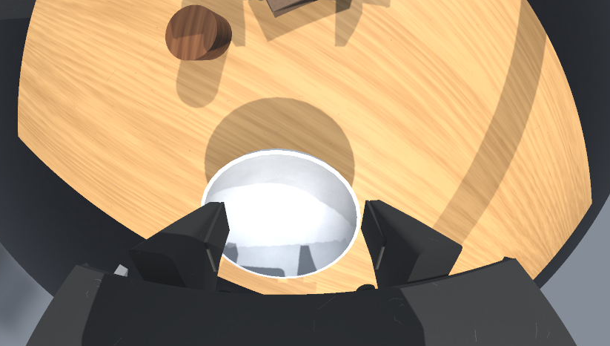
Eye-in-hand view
How far back from the lens is the bowl at (284, 212) (mm)? Format: JSON
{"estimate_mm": 232}
Depth-wise, which is further back, the cylinder at (197, 34) or point (413, 206)? Format: JSON
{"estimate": "point (413, 206)"}
How far is point (560, 209) from me, looking through this camera (mm)? Format: JSON
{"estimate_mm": 270}
